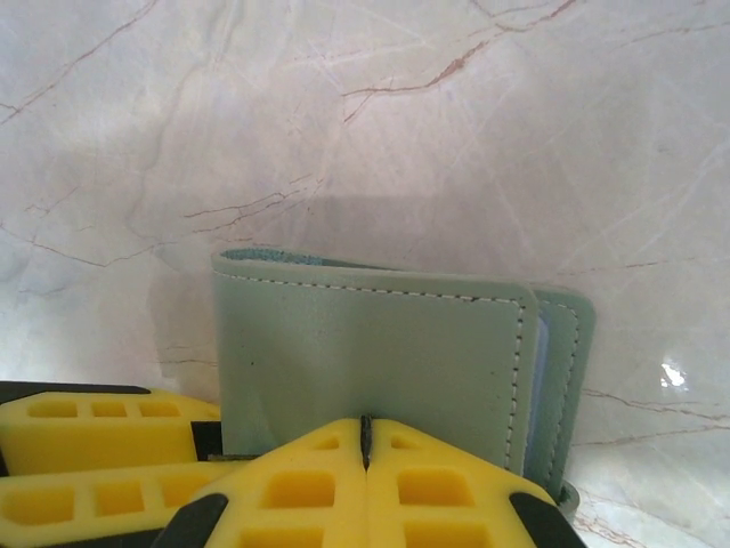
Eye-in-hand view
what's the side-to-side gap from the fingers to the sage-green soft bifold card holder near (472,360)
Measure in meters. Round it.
Laterally, the sage-green soft bifold card holder lies away from the gripper tips by 0.02 m right.
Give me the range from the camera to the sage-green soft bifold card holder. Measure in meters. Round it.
The sage-green soft bifold card holder is at a depth of 0.08 m.
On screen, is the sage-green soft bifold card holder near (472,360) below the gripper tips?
No.
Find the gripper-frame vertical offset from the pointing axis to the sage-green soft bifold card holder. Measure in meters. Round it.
In the gripper frame, the vertical correction needed to align with the sage-green soft bifold card holder is 0.02 m up.
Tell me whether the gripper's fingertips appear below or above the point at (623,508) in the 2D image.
In the 2D image, the gripper's fingertips are above the point at (623,508).
